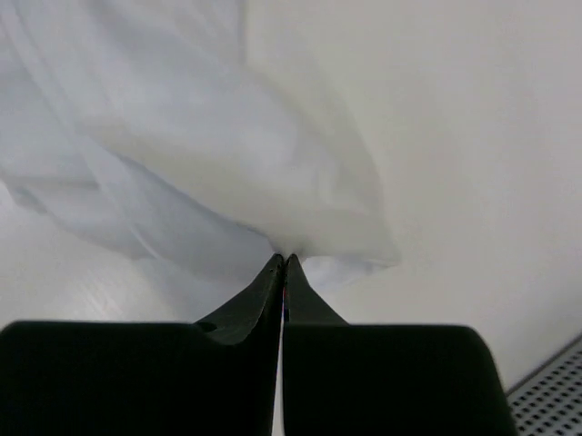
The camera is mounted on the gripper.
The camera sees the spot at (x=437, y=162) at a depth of 314 mm.
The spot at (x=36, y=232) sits 231 mm from the camera.
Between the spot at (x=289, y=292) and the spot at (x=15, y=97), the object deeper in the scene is the spot at (x=15, y=97).
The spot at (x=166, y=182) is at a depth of 242 mm.
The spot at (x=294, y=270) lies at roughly 122 mm from the camera.
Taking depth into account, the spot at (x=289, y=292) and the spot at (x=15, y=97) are 219 mm apart.
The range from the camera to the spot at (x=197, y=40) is 229 mm.
